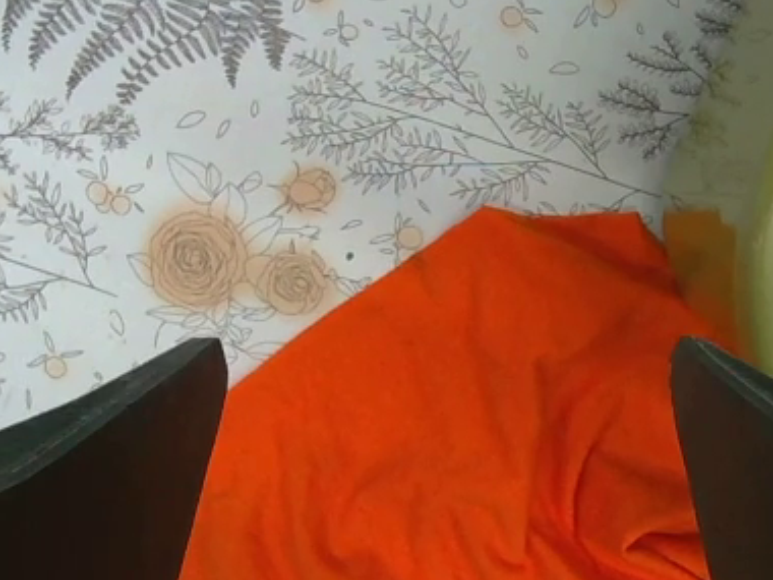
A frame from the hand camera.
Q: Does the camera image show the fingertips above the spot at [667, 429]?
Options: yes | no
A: yes
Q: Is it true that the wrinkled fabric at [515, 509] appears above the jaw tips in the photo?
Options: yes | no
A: no
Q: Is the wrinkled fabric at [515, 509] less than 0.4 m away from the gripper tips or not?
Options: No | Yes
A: Yes
